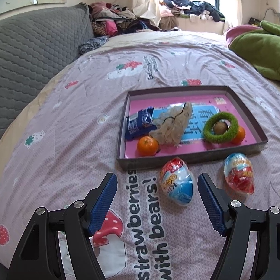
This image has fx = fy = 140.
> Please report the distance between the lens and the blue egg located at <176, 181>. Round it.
18 centimetres
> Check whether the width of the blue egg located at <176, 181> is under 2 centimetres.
no
